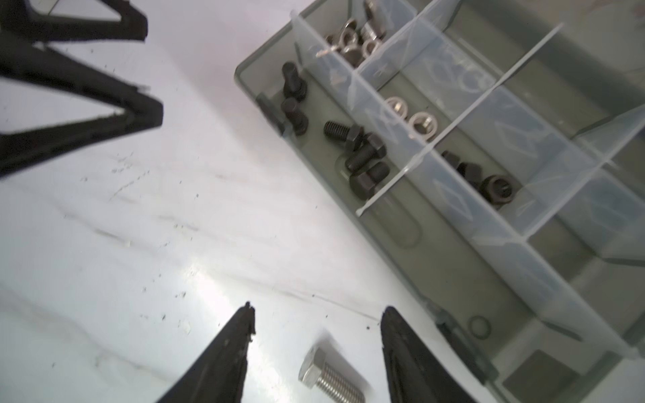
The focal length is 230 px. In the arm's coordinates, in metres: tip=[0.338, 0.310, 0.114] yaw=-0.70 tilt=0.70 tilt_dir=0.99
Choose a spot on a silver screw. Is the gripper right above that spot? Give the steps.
Silver screw: pixel (328, 376)
Where the gripper would land: (324, 281)
Gap right in the image ≈ 0.003 m
Gap up in the image ≈ -0.060 m
Image right, in the arm's axes = (cos(yaw), sin(yaw)) = (cos(-0.70), sin(-0.70)) = (0.765, -0.644)
Image up, in the arm's axes = (-sin(yaw), cos(yaw)) = (0.644, 0.765)
Move = gap right * image right + gap up * image up = 0.003 * (0.765, -0.644) + (-0.060) * (0.644, 0.765) = (-0.036, -0.048) m
Goal = tip + move = (0.338, 0.310) + (-0.036, -0.048) = (0.302, 0.262) m
Length of the move = sqrt((-0.036)^2 + (-0.048)^2) = 0.060 m
Lined up (within 0.02 m)? 0.060 >= 0.02, so no
